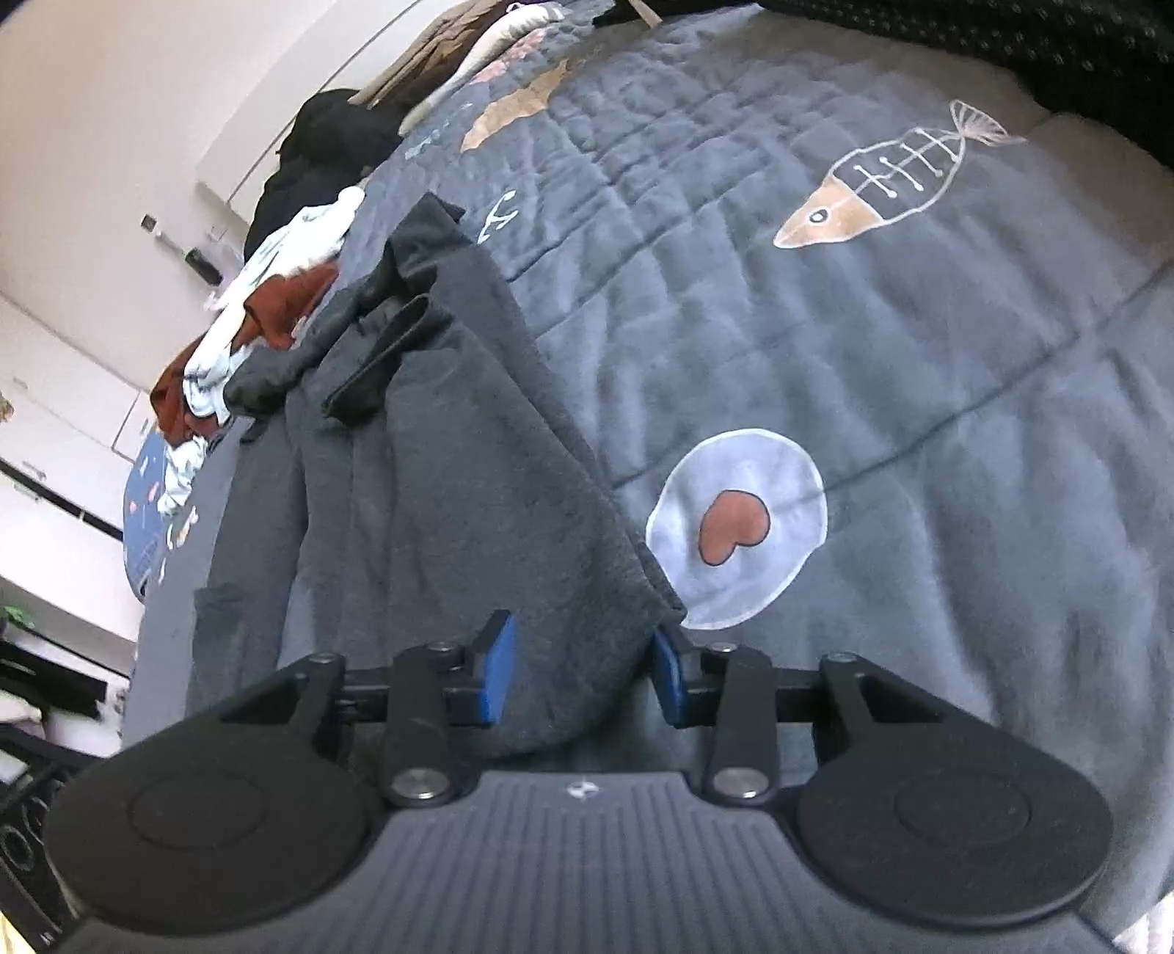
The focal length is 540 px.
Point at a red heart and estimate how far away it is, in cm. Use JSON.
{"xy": [733, 526], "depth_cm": 16.2}
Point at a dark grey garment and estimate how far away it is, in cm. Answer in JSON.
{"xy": [440, 478], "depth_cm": 20.9}
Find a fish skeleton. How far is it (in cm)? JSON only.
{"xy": [880, 185], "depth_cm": 17.4}
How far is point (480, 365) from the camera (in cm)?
24.7
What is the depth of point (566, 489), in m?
0.182
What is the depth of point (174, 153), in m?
1.176
